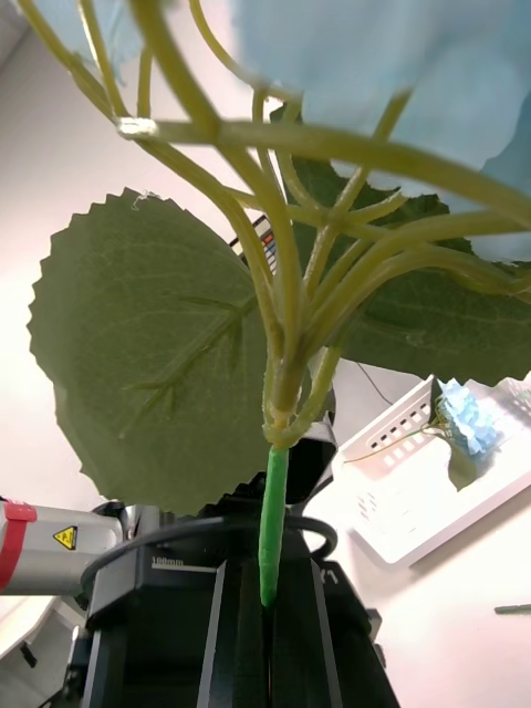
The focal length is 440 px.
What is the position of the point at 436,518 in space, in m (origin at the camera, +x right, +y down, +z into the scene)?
(0.286, 0.264, 0.700)

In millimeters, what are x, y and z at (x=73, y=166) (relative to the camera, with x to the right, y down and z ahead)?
(-944, -959, 2185)

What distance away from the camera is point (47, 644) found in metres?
2.752

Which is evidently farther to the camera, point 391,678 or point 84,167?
point 84,167

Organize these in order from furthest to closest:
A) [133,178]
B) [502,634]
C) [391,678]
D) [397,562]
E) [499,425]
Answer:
[133,178] > [499,425] > [397,562] > [391,678] > [502,634]

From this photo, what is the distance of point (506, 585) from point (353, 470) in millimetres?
360

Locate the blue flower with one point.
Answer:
[364, 66]

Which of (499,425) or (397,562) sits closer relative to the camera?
(397,562)

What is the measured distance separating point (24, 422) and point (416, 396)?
7.088 feet

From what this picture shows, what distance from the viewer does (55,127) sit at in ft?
7.163

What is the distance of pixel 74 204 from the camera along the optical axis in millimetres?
2197

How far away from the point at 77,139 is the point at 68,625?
2750 mm

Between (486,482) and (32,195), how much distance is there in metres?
2.410

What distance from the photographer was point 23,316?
7.452 ft

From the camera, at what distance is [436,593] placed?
1.991ft

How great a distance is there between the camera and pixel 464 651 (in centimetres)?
51.9

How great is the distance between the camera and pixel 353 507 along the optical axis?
738 millimetres

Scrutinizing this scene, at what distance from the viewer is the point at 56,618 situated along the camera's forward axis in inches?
102.68
